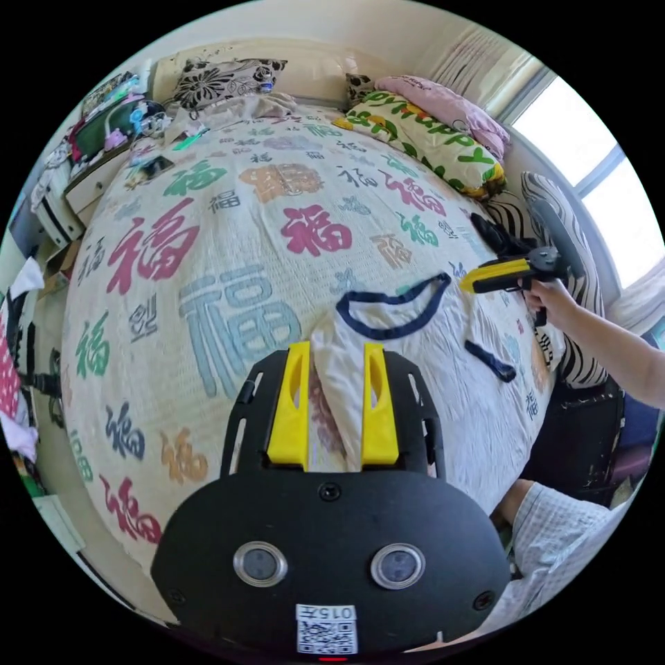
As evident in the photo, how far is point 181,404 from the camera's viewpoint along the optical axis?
16.7 cm

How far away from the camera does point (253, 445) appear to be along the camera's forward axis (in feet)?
0.20

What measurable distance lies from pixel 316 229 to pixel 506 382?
0.48 m

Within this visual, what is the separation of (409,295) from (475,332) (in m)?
0.16

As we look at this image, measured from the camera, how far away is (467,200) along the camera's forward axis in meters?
0.61

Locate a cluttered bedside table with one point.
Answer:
(103, 132)

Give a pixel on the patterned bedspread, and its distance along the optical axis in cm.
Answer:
(228, 228), 24.3 cm

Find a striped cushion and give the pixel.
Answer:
[558, 206]

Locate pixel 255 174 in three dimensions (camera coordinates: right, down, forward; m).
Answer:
(-0.172, -0.358, 0.309)

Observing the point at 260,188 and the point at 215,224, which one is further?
the point at 260,188

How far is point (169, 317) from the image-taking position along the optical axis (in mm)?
188

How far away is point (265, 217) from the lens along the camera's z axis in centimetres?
27.2

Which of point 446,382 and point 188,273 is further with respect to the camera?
point 446,382

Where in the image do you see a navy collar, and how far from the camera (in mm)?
(395, 312), 273 mm

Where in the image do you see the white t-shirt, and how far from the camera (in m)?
(429, 360), 0.267 m

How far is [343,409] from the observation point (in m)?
0.21

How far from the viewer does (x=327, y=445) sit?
0.661ft

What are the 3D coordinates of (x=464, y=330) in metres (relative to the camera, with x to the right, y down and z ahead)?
(0.233, -0.018, 0.306)

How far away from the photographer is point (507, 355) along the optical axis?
0.32m

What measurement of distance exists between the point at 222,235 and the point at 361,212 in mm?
260

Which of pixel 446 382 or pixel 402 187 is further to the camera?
pixel 402 187
